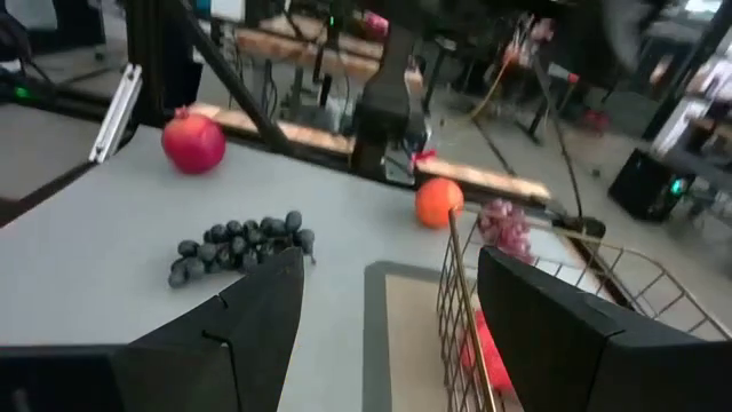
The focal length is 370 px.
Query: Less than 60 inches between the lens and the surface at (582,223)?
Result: Yes.
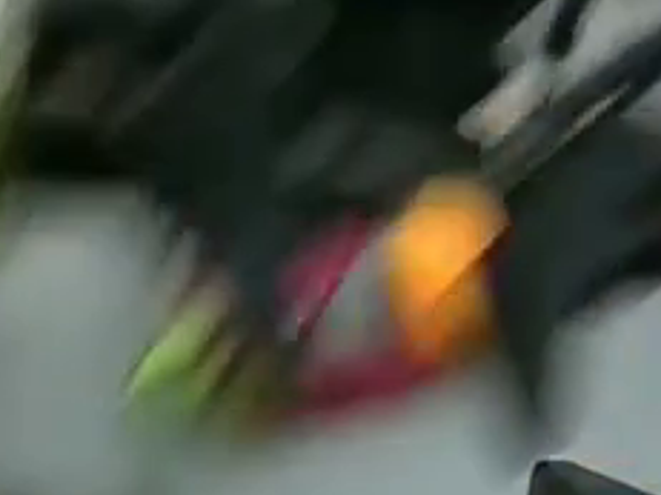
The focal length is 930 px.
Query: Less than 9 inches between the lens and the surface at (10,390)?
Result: No.
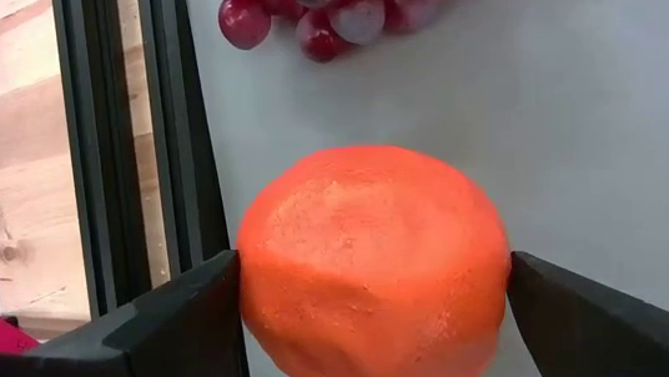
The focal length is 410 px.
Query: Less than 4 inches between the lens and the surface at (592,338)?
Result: Yes.
